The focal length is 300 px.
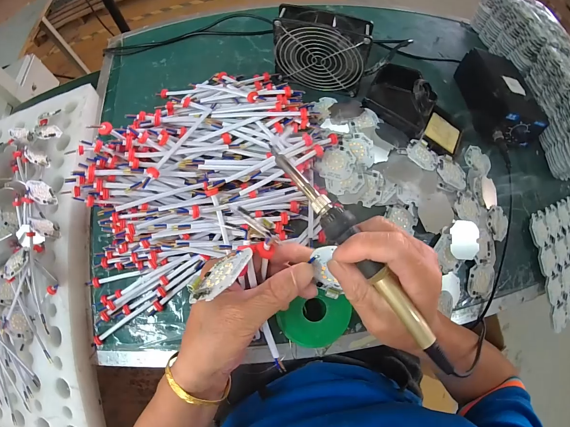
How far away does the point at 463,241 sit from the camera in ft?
1.08

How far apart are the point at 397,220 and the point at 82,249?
16.17 inches

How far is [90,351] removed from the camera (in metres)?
0.29

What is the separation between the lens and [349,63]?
344mm

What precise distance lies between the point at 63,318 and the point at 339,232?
0.33 metres

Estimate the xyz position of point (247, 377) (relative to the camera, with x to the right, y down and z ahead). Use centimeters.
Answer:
(-5.5, 26.2, 42.4)

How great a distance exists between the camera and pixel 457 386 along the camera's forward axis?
260 mm

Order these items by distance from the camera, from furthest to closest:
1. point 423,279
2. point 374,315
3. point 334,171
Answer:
point 334,171 → point 374,315 → point 423,279

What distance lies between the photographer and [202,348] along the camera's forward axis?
0.18 m

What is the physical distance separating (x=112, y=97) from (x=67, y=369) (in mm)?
423

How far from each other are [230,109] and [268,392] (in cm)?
37.1

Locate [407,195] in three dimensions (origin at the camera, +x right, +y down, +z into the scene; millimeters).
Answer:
(154, -25, 353)

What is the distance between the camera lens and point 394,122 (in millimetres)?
393

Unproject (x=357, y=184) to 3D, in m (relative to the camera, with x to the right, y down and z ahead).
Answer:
(0.088, -0.036, 0.354)

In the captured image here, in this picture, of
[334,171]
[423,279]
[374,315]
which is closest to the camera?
[423,279]

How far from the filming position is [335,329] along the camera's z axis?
0.25m

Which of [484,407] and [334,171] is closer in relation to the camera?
[484,407]

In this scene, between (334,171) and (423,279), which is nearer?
(423,279)

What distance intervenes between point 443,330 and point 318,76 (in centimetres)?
34.3

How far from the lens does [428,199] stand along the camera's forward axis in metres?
0.34

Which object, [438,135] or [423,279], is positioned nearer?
[423,279]

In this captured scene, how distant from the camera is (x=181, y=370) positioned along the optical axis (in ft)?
0.62

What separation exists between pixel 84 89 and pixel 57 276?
11.96 inches
